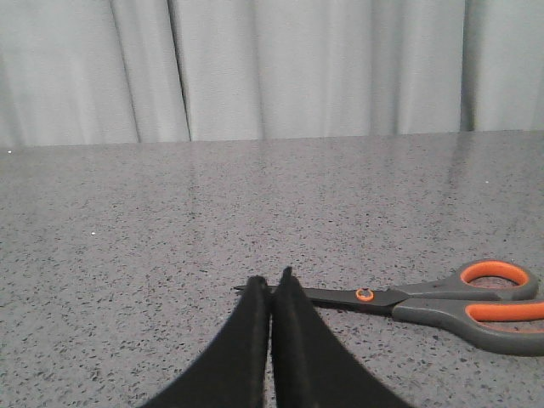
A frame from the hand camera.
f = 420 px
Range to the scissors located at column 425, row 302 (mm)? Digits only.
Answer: 241
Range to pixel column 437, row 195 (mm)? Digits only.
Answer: 403
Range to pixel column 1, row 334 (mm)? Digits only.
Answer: 240
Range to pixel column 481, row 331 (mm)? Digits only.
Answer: 219
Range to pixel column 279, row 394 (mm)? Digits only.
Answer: 99
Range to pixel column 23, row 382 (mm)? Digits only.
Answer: 208
